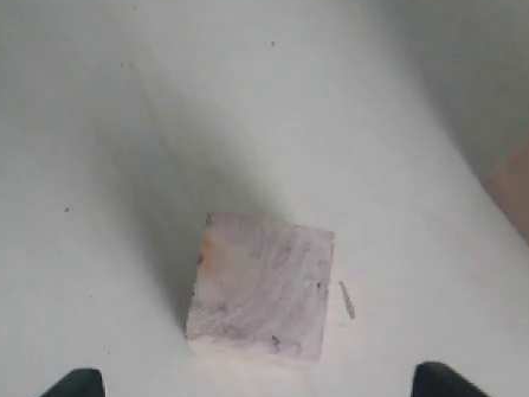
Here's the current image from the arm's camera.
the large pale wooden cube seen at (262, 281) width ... 1.5 inches
